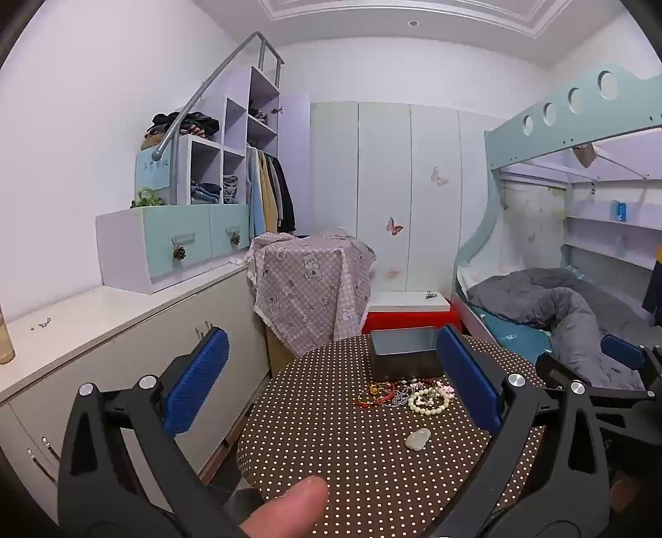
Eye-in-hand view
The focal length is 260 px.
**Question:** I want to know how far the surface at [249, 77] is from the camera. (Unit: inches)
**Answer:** Around 47.9 inches.

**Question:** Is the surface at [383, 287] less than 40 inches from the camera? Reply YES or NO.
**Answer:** NO

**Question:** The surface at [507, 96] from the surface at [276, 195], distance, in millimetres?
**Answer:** Roughly 2088 millimetres.

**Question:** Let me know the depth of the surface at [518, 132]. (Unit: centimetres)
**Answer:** Roughly 109.5 centimetres from the viewpoint.

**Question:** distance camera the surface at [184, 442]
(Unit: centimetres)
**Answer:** 59.4 centimetres or so.

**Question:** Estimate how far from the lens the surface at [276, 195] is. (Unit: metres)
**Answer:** Depth: 1.566 metres.

